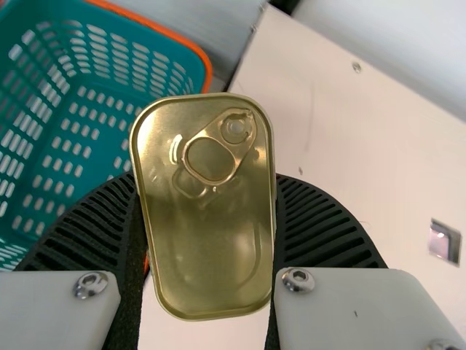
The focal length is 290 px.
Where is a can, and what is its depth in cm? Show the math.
Position in the image: (201, 151)
Opposite edges: (197, 94), (214, 318)
Span in pixels = sqrt((214 - 197)^2 + (318 - 94)^2) = 225 px
Actual span ≈ 8.9 cm
Depth = focal length * actual span / span in pixels = 290 * 8.9 / 225 = 11.5 cm
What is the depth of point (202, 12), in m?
0.523
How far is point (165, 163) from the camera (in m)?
0.108
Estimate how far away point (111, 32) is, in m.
0.424
